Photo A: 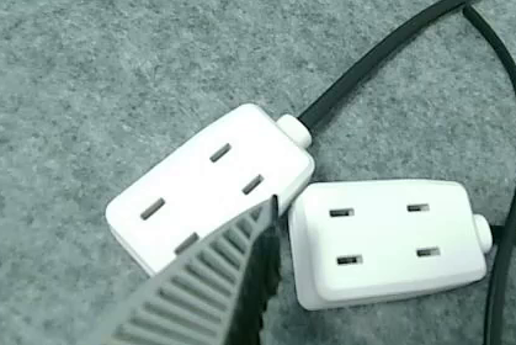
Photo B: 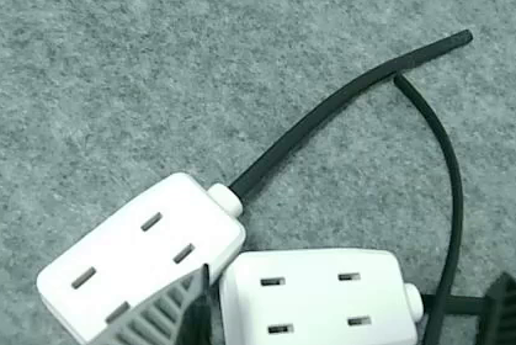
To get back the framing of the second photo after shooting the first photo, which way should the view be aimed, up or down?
up

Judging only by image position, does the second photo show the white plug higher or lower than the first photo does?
lower

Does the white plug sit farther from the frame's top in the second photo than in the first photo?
yes

